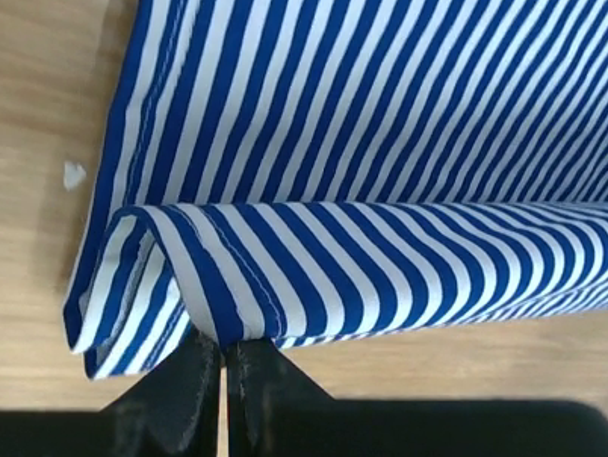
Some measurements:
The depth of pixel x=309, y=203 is 18.1 centimetres.
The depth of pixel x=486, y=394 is 38.8 centimetres.
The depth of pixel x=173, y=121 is 15.3 centimetres.
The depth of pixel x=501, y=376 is 37.9 centimetres.
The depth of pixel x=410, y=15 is 17.3 centimetres.
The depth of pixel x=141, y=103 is 14.6 centimetres.
